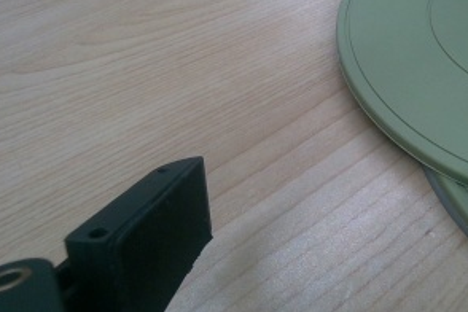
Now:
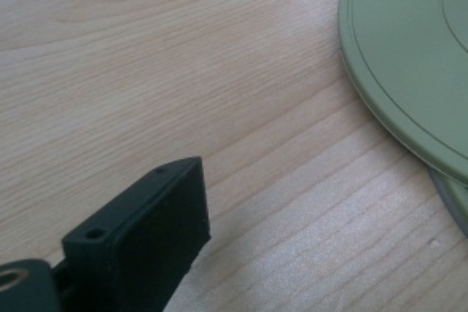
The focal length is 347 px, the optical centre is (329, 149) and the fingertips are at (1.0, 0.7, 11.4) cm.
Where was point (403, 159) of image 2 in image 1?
[401, 161]
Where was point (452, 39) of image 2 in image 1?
[442, 50]
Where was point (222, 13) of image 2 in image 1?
[230, 32]
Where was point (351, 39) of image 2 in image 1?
[349, 53]
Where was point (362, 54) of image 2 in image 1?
[360, 67]
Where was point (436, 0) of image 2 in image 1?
[426, 16]
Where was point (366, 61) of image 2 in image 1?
[365, 73]
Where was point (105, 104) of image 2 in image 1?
[127, 118]
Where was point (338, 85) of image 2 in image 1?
[339, 95]
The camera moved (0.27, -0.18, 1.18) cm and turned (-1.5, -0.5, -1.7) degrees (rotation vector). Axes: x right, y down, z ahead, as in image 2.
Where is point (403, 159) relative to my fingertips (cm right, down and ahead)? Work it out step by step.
Same point in image 1: (401, 161)
Lens distortion: small
Corrected for the turn = (401, 161) rotated by (1.5, 0.5, 1.7) degrees = (404, 154)
Disparity in y = 154 − 159 = -5 px, too small to triangulate
Depth ≈ 12.0 cm
Right of the camera = (x − centre x) × depth / focal length = (403 − 329) × 12.0 / 347 = 2.6 cm
Down from the camera = (y − centre y) × depth / focal length = (159 − 149) × 12.0 / 347 = 0.3 cm
From the fingertips = (right, down, depth) − fingertips = (2.6, 0.3, 12.0) − (1.0, 0.7, 11.4) = (1.6, -0.4, 0.6) cm
Would the fingertips close on that exact spot? maybe
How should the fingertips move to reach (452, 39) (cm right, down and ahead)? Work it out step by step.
Same point in image 1: (442, 50)
Lens distortion: small
Corrected for the turn = (442, 50) rotated by (1.5, 0.5, 1.7) degrees = (449, 43)
Disparity in y = 43 − 39 = 4 px, too small to triangulate
Depth ≈ 11.2 cm
Right of the camera = (x − centre x) × depth / focal length = (452 − 329) × 11.2 / 347 = 4.0 cm
Down from the camera = (y − centre y) × depth / focal length = (39 − 149) × 11.2 / 347 = -3.6 cm
From the fingertips = (right, down, depth) − fingertips = (4.0, -3.6, 11.2) − (1.0, 0.7, 11.4) = (3.0, -4.3, -0.2) cm
Would the fingertips close on that exact spot? no
